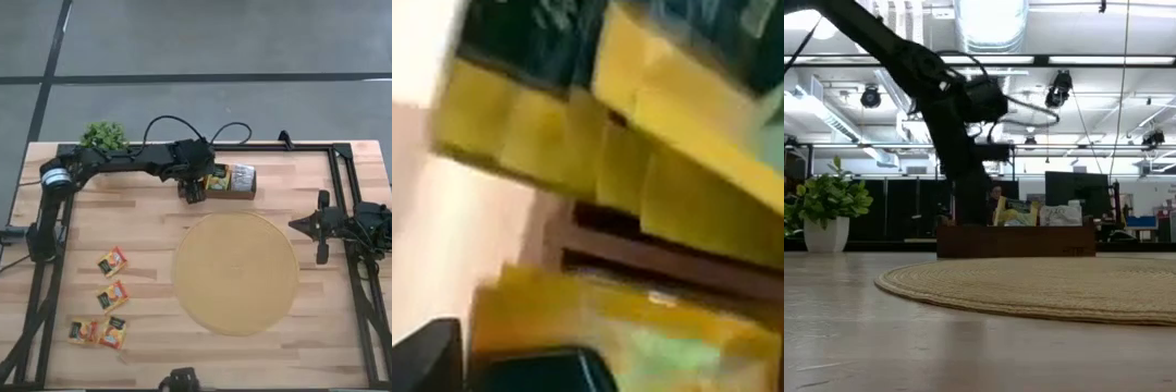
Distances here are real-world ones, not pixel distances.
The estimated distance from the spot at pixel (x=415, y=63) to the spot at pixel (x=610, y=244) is 10 centimetres.
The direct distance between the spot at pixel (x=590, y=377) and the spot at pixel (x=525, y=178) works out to 3 centimetres.
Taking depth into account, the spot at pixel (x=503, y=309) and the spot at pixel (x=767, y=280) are 4 centimetres apart.
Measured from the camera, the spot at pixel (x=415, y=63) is 20 centimetres away.
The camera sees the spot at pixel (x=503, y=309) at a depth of 11 centimetres.
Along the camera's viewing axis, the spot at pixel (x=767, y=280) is 11 centimetres out.
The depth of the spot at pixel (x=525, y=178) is 10 centimetres.
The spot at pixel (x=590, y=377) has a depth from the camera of 10 centimetres.
